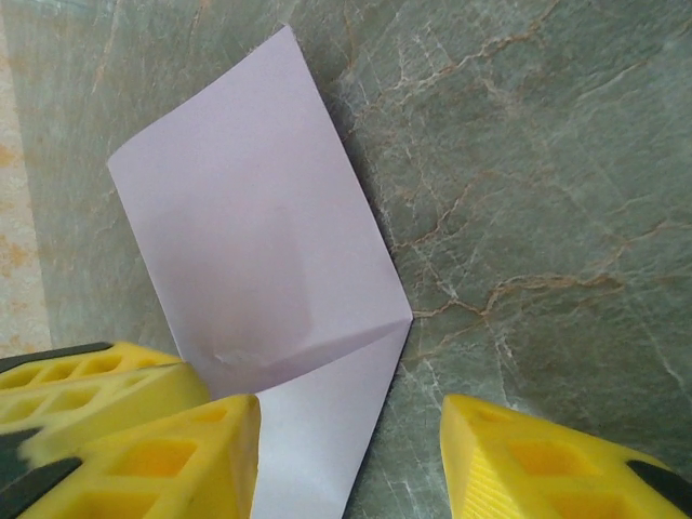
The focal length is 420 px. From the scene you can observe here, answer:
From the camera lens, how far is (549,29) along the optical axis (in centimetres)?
8.6

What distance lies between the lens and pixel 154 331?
27.3 centimetres

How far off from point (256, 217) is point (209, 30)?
0.331 ft

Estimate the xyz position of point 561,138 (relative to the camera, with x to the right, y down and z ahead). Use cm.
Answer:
(4.3, -2.4, 8.6)

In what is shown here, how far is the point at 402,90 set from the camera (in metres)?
0.11

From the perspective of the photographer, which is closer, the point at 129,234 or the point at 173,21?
the point at 173,21

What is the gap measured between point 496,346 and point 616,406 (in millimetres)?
27

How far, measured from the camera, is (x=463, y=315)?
0.11 m

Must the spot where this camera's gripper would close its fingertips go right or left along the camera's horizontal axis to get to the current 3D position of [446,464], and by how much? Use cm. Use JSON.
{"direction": "right", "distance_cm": 2.0}

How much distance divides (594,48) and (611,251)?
1.55 inches

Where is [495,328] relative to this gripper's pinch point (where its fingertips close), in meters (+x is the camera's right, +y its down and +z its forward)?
(0.034, -0.018, 0.008)

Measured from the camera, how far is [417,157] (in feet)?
0.37

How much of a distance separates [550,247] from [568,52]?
0.129 ft

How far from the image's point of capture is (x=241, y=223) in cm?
14.2

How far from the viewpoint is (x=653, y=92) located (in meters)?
0.07

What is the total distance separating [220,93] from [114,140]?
19.3 cm

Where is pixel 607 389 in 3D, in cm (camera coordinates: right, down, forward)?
(5.2, 2.7, 8.5)

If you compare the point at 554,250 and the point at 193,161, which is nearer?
the point at 554,250

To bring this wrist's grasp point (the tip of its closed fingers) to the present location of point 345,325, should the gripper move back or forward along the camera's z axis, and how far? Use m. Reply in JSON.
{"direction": "forward", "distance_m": 0.038}

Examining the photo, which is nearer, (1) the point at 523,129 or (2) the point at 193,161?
(1) the point at 523,129

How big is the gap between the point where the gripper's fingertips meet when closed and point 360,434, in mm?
49

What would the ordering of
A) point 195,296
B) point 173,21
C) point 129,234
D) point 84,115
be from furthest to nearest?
point 84,115 > point 129,234 > point 173,21 > point 195,296

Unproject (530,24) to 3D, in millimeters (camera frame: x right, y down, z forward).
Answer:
(38, -49, 88)

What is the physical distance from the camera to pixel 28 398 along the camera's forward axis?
0.11m

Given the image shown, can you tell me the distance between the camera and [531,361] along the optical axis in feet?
0.31

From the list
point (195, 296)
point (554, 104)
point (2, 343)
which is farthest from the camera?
point (2, 343)
